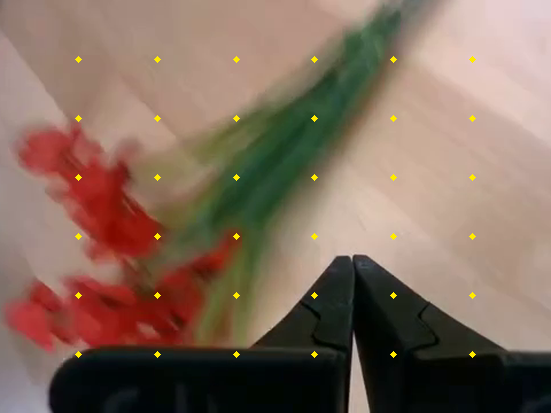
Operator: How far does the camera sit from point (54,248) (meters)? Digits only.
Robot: 0.25
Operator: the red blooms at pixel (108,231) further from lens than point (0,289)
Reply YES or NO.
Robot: NO
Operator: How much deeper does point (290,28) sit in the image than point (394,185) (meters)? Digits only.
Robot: 0.03
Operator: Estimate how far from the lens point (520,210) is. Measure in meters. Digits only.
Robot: 0.12
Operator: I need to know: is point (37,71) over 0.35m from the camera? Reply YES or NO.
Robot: NO
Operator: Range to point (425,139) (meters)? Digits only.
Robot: 0.14
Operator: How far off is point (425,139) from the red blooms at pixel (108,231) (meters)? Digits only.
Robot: 0.15
